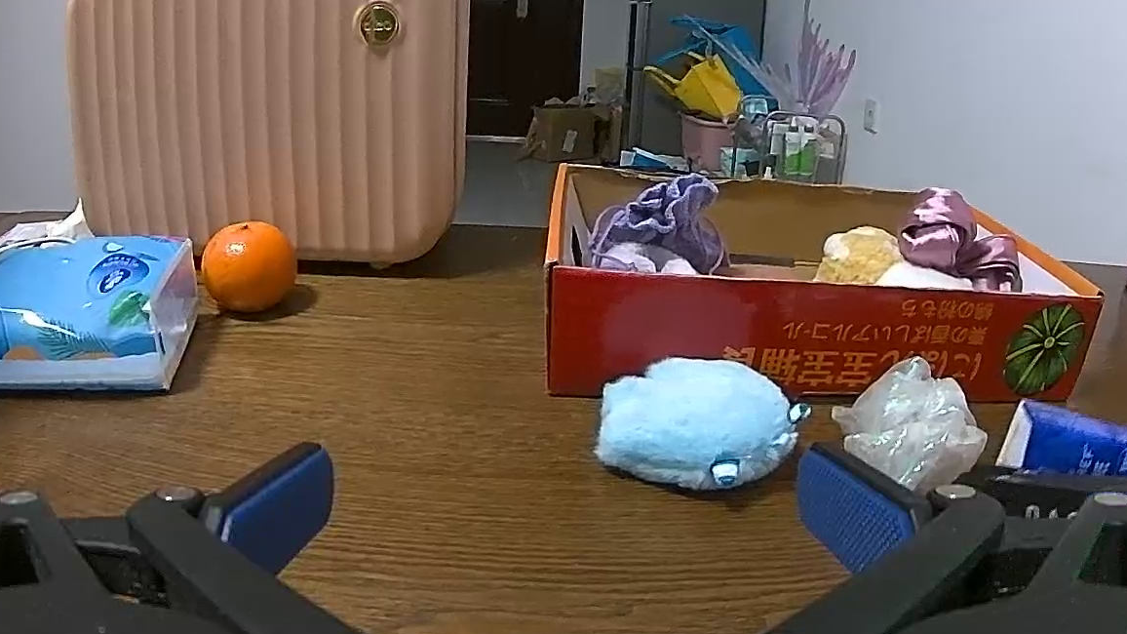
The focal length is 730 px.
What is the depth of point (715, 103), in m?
2.55
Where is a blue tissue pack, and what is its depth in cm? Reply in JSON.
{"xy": [92, 310], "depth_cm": 31.7}
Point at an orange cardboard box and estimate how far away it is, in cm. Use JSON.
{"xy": [817, 337], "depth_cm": 35.2}
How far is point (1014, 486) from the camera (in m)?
0.18
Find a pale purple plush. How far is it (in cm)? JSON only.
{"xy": [666, 214], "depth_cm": 41.0}
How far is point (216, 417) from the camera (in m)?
0.33
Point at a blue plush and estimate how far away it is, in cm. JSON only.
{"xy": [693, 425], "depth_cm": 29.0}
